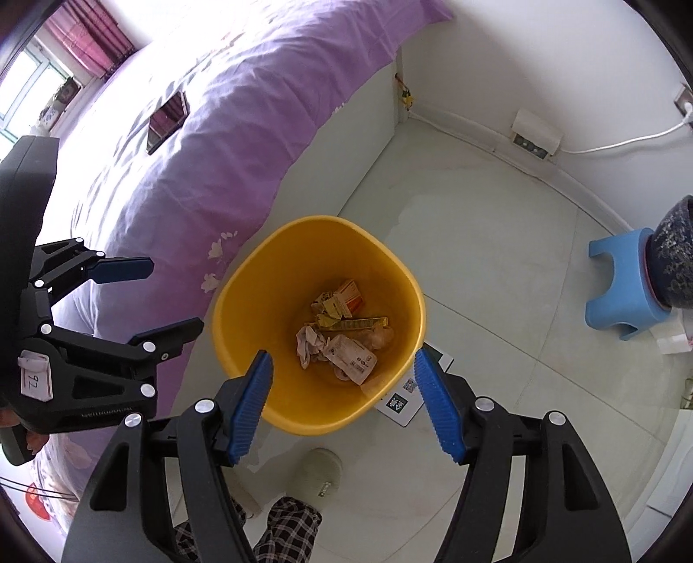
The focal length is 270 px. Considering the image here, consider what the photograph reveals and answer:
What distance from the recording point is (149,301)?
0.795 feet

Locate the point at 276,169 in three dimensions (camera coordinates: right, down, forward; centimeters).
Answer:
(-9.2, -15.3, 32.0)

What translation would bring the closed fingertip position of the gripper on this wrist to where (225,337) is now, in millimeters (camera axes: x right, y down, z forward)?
(-140, 24, 153)

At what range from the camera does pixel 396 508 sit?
0.49 meters

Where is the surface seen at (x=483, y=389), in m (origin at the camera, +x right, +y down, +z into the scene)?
(0.327, 0.248, 0.539)

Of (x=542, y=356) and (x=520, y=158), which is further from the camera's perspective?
(x=520, y=158)

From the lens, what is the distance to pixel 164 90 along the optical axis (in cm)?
32.0

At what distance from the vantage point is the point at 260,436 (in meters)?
0.59

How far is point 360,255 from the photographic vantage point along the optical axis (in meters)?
0.33

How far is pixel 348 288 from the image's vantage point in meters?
0.46

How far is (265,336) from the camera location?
1.277 feet

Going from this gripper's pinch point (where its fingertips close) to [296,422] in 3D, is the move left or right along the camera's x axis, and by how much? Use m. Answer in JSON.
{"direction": "left", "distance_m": 0.052}

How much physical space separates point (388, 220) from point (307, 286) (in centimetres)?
33.6

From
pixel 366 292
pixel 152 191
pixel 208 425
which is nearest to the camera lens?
pixel 208 425

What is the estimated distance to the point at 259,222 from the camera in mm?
321

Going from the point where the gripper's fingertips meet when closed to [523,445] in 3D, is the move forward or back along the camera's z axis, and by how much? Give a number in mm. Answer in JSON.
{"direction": "back", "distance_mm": 71}

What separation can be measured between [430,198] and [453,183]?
9.3 cm

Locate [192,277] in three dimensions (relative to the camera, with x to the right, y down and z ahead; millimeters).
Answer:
(-187, -9, 287)

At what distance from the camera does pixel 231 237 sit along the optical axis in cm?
31.0

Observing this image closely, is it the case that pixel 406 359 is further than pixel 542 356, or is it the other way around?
pixel 542 356

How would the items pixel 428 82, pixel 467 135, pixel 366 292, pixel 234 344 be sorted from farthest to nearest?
1. pixel 467 135
2. pixel 428 82
3. pixel 366 292
4. pixel 234 344

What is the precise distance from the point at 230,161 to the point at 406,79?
2.154 feet

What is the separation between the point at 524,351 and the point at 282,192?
25.54 inches

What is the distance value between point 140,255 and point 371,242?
0.828 feet

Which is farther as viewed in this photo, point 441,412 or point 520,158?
point 520,158

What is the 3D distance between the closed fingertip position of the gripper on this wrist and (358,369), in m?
0.31

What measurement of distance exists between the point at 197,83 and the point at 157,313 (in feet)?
1.10
